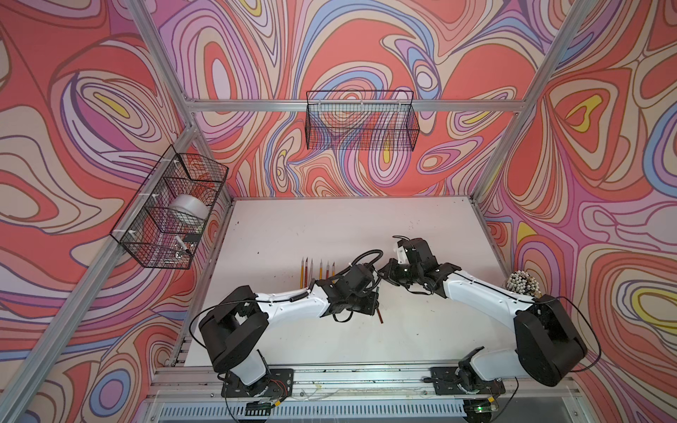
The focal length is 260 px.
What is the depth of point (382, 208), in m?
1.25
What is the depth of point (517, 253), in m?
0.98
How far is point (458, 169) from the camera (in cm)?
116.1
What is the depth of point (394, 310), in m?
0.90
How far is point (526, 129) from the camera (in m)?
0.94
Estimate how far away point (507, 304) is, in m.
0.49
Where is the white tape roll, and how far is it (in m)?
(188, 207), 0.757 m
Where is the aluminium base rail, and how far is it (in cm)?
(387, 389), 74.6 cm
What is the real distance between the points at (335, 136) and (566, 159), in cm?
75.3
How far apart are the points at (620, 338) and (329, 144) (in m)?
1.03
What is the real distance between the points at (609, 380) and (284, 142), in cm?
122.6
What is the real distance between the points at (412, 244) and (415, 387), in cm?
42.0
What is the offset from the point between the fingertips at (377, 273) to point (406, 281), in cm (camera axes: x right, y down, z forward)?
6.8, -0.2, -11.9
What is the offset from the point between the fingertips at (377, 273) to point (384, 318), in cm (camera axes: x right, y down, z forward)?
2.6, 15.6, 1.4
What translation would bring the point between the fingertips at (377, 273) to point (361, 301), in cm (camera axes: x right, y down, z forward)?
-6.5, 4.9, -14.6
